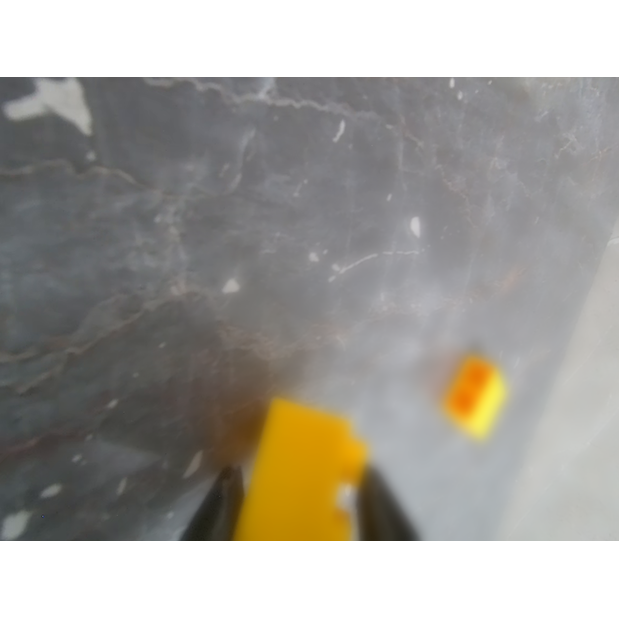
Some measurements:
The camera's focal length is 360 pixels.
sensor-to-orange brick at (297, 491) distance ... 0.08 m.
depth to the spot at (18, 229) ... 0.05 m.
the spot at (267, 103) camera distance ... 0.07 m.
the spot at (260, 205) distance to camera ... 0.08 m.
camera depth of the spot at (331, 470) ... 0.09 m.
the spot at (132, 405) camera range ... 0.08 m.
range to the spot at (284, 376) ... 0.10 m.
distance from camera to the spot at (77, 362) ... 0.07 m.
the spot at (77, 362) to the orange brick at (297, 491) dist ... 0.05 m.
